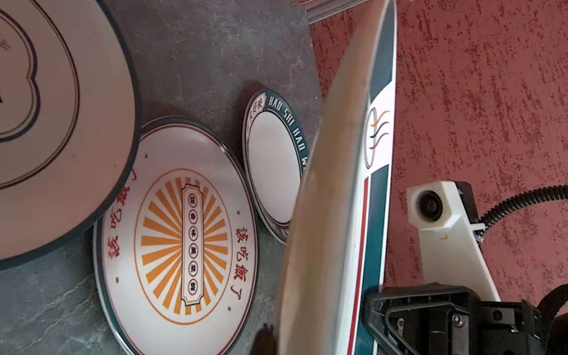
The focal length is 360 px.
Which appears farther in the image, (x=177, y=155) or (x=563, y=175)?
(x=563, y=175)

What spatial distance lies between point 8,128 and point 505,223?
71.3 cm

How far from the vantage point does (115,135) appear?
236 mm

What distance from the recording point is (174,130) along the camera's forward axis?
29.3 cm

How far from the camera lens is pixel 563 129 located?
1.982 ft

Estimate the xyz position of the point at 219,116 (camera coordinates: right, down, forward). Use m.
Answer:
(-0.068, -0.062, 0.377)

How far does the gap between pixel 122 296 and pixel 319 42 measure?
2.215ft

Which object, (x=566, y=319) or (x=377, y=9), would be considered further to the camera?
(x=566, y=319)

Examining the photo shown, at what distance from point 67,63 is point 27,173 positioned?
0.232ft

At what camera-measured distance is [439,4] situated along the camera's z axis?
0.674m

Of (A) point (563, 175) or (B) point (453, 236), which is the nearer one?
(B) point (453, 236)

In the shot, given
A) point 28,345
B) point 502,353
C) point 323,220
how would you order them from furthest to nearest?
point 502,353 → point 28,345 → point 323,220

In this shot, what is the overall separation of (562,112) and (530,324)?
0.541 metres

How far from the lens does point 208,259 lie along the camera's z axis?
1.052 ft

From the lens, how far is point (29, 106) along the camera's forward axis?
0.655 ft

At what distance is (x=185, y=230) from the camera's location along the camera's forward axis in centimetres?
29.9

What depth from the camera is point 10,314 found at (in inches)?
7.38

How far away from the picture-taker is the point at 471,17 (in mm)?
652

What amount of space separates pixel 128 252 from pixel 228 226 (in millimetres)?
118

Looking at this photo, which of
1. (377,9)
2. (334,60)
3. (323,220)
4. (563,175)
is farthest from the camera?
(334,60)

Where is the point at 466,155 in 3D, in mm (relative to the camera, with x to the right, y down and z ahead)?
(340, -41, 670)

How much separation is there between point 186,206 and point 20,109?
0.139m

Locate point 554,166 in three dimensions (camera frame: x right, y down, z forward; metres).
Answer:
(0.461, -0.020, 0.614)
